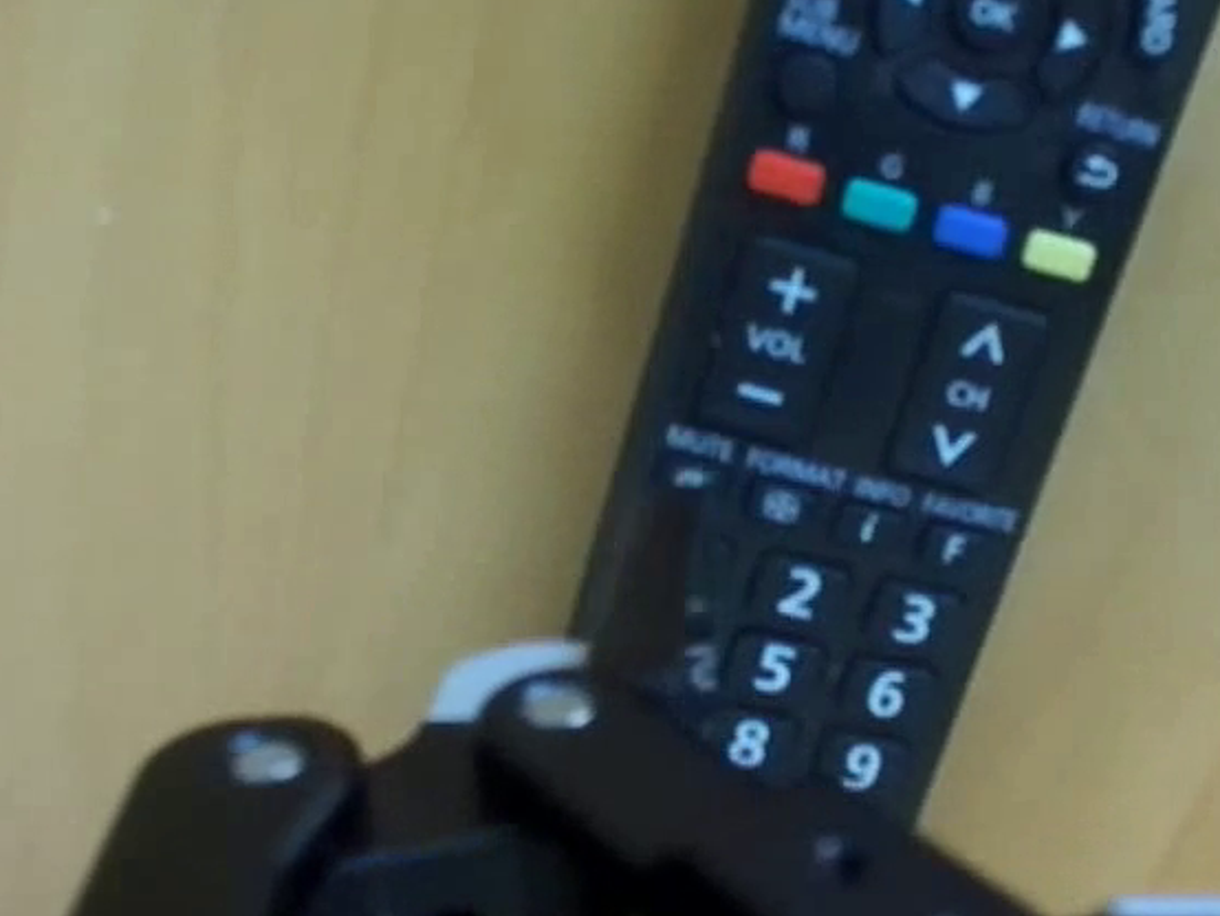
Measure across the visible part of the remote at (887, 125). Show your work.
Actual size ≈ 4.8 cm
Edges: (734, 68), (1140, 220)
Size in pixels = √((1140 − 734)² + (220 − 68)²) = 434 px
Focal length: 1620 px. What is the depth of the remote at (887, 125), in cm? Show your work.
Depth = focal length × actual size / size in pixels = 1620 × 4.8 / 434 = 17.9 cm
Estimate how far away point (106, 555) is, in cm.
21.1
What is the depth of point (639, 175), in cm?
20.0
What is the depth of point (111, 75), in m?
0.19
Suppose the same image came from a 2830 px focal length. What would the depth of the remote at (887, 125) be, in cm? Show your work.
Depth = focal length × actual size / size in pixels = 2830 × 4.8 / 434 = 31.3 cm
